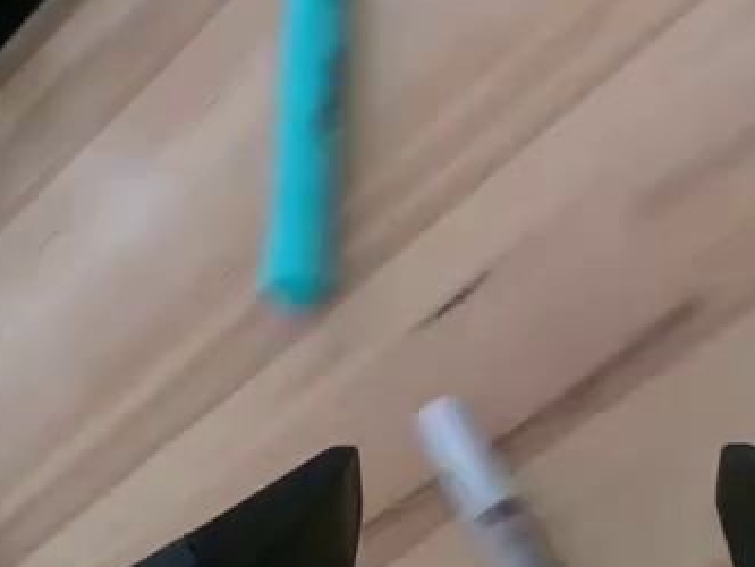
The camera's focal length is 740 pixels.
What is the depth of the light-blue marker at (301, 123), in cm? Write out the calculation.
True size ~ 1.8 cm
Edge pixels: (277, 122), (340, 127)
Apparent size = sqrt((340 - 277)**2 + (127 - 122)**2) = 63 px
Depth = focal length * true size / apparent size = 740 * 1.8 / 63 = 21.1 cm
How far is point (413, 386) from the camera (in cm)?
20.0
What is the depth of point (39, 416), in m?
0.247
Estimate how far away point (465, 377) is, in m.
0.195
